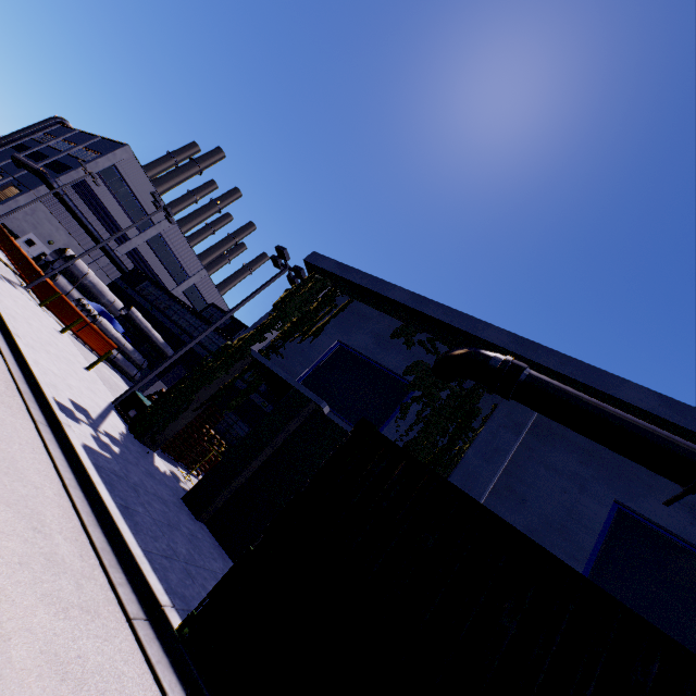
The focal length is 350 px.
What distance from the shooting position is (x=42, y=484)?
5.74 m

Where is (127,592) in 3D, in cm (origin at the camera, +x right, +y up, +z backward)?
(-323, -358, -511)

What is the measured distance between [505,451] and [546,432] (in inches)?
66.7

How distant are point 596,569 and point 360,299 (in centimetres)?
1156

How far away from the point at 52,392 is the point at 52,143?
172 ft

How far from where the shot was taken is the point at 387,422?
1166 cm

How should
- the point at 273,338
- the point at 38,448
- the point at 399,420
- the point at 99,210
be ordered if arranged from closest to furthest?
the point at 38,448 → the point at 399,420 → the point at 273,338 → the point at 99,210

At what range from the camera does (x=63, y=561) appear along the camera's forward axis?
183 inches

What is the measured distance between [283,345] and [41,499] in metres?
9.65

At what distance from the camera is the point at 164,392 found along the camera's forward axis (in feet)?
51.7

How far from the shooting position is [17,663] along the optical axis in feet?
10.1

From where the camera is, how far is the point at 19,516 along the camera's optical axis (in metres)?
4.66

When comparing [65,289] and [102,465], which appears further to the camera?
[65,289]

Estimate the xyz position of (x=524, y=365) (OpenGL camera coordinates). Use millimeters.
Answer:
(5078, -516, -10000)

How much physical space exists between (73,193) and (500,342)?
4269 centimetres

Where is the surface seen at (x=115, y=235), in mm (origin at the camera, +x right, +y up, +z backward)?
(-15804, 7661, -23688)

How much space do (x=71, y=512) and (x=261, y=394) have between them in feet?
62.3

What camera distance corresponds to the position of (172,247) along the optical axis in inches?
1734

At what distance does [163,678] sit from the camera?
429 cm

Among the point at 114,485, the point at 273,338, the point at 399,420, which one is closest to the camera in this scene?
the point at 114,485

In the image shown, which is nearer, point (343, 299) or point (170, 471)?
point (170, 471)

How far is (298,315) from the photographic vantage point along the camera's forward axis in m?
14.9
